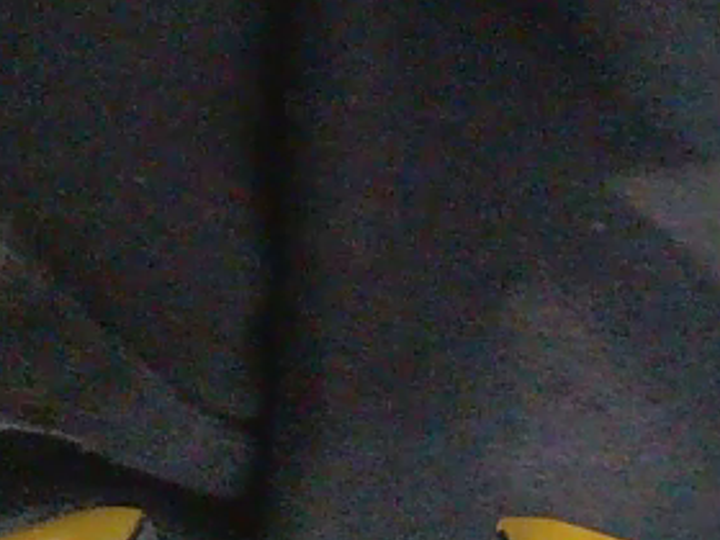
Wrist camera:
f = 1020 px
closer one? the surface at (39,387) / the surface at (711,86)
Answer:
The nearer one is the surface at (39,387).
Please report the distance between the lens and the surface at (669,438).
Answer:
It's about 0.131 m away.
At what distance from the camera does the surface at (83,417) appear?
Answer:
Somewhere near 0.095 m.
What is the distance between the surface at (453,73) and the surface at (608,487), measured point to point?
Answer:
Around 0.056 m, point to point.
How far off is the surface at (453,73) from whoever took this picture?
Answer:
Close to 0.107 m.
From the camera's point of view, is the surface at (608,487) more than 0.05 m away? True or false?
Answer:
True.
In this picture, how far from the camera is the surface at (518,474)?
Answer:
Close to 0.122 m.
